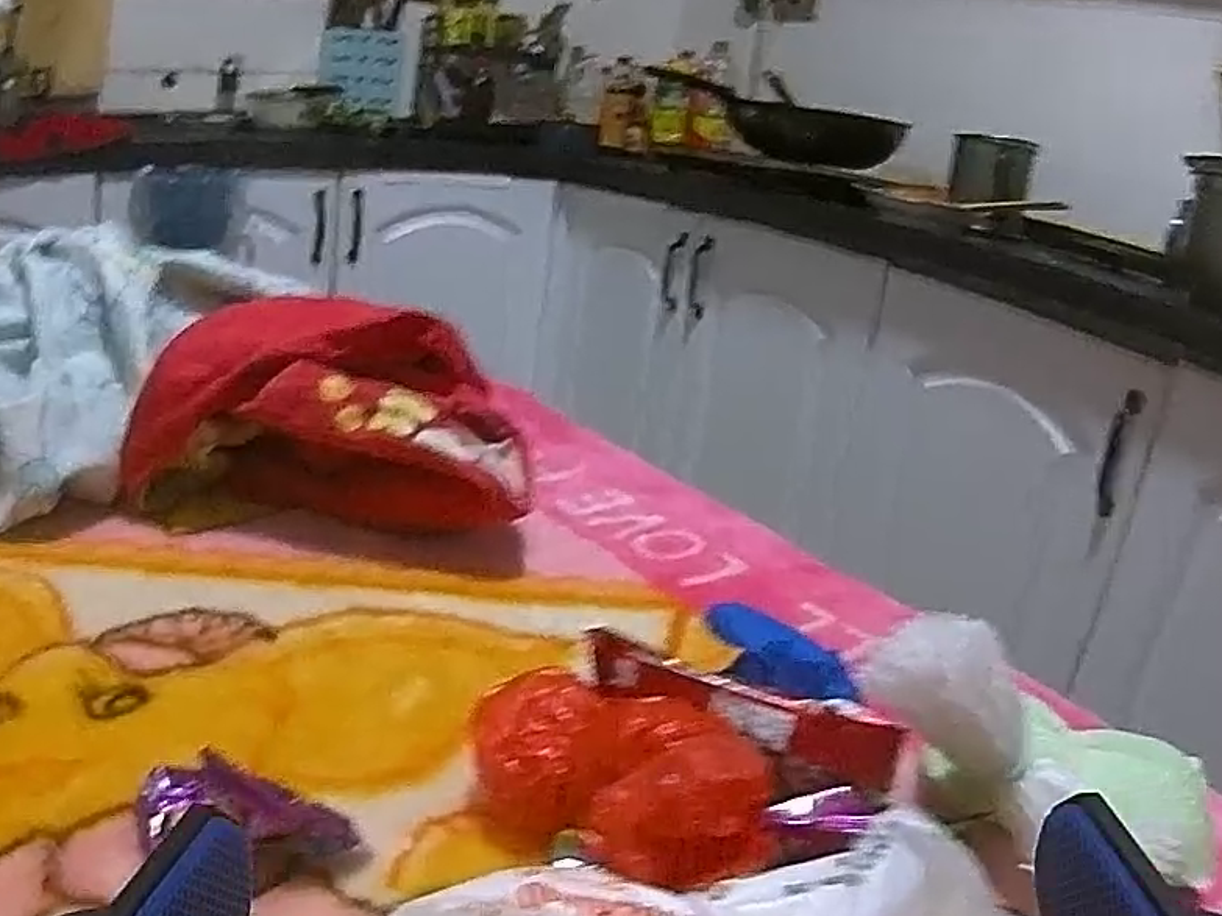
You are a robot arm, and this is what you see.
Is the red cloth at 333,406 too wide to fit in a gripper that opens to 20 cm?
No.

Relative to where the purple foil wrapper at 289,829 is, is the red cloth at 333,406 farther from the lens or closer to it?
farther

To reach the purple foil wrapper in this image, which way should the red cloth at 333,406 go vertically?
down

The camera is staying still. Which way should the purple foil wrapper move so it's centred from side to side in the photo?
right

